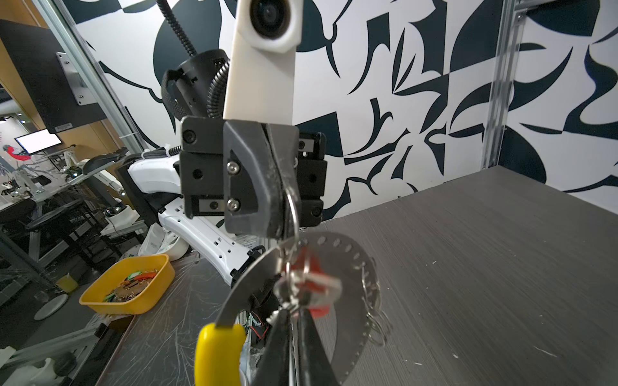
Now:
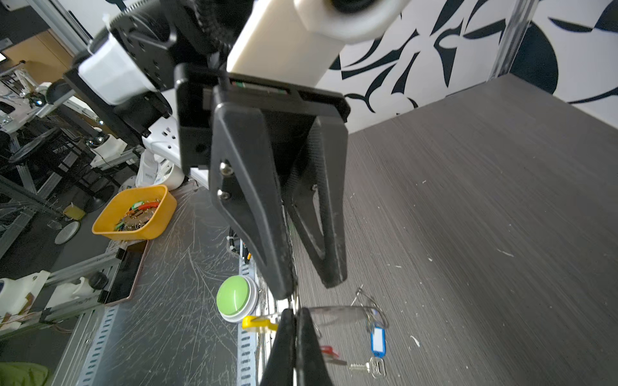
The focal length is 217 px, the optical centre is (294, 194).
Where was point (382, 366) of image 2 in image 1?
out of view
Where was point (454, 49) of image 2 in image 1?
[443, 145]
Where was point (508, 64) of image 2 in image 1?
[495, 158]
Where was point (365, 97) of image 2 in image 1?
[367, 181]
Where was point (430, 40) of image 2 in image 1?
[420, 137]
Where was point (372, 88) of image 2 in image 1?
[372, 173]
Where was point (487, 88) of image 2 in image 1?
[481, 176]
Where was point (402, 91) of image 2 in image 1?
[400, 177]
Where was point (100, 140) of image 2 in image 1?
[117, 210]
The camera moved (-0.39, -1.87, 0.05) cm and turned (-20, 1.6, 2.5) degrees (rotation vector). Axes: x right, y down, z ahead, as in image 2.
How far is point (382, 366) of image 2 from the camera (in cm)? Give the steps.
Same point in image 1: out of view, so can't triangulate
Estimated depth ~ 33.3 cm
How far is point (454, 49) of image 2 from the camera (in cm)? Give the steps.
Same point in image 1: (443, 145)
Lens distortion: small, but non-square pixels can throw off triangulation
Estimated depth ~ 61.5 cm
